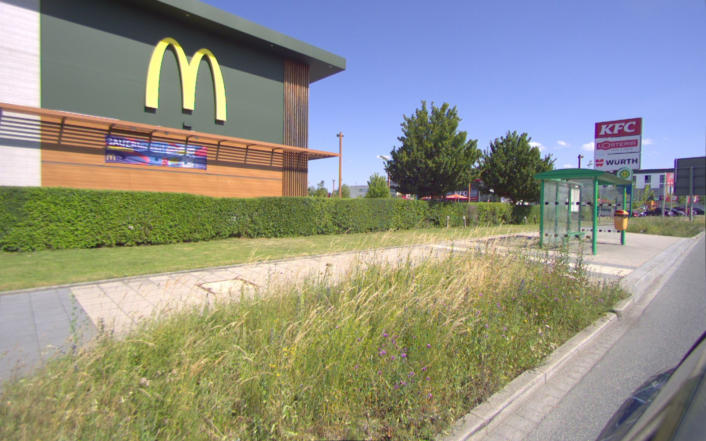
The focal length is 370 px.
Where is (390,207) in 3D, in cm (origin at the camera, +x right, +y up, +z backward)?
(188, 40, -1633)

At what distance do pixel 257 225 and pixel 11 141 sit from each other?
29.2ft

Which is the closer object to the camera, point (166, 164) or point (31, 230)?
point (31, 230)

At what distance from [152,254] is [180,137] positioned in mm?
9023

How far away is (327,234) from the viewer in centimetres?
1386

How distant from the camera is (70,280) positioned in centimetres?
576

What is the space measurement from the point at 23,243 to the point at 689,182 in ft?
158

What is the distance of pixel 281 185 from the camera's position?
1954cm

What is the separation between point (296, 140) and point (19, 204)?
43.6 ft

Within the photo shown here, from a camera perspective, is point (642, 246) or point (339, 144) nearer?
point (642, 246)

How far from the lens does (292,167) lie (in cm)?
1990

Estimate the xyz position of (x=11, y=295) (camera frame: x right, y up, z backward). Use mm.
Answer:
(-4643, -1049, -5034)

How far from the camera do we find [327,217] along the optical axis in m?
13.9

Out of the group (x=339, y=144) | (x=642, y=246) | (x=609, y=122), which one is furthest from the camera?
(x=609, y=122)

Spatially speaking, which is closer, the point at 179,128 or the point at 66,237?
the point at 66,237

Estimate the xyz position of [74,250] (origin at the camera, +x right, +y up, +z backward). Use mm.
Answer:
(-6475, -777, -8621)

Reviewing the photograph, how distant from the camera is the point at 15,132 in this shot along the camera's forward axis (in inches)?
490

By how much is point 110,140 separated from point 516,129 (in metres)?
24.5

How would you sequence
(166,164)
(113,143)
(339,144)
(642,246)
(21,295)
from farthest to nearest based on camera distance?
(339,144) > (166,164) > (113,143) > (642,246) > (21,295)

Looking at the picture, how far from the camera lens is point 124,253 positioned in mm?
8503

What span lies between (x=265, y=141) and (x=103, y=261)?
484 inches

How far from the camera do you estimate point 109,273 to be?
6.33m

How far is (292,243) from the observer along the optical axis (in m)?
11.0
